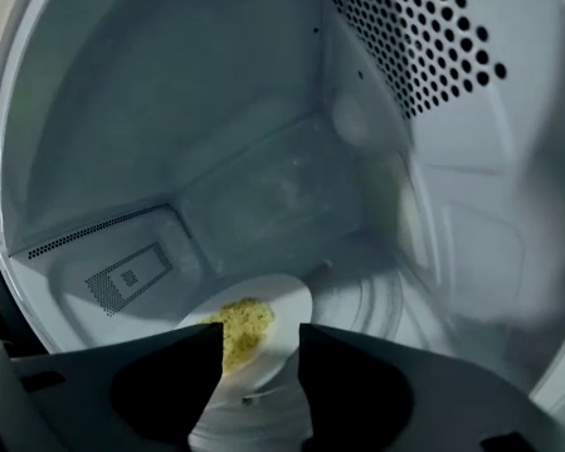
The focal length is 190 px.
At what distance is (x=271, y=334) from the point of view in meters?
0.125

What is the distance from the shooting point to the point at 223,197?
302 mm

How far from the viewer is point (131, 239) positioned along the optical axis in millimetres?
224

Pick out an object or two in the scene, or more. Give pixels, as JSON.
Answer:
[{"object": "cavity walls", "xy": [417, 16]}]

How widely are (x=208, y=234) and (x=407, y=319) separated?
0.315m

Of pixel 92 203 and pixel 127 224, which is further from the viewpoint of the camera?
pixel 127 224

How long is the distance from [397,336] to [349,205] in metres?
0.200

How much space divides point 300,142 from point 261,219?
0.132 metres

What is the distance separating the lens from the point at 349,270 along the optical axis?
18.3 centimetres

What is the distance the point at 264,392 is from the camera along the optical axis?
88 mm

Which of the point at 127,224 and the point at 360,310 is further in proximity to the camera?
the point at 127,224

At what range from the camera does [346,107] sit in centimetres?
11.0

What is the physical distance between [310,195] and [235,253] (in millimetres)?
165

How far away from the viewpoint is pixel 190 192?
0.304 meters

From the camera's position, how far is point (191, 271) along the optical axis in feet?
1.011

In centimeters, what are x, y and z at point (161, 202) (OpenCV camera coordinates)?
(-19.7, -4.0, 27.1)

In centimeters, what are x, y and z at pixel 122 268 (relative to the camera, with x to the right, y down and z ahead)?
(-21.7, 6.0, 20.3)

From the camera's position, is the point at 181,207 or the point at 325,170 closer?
the point at 325,170
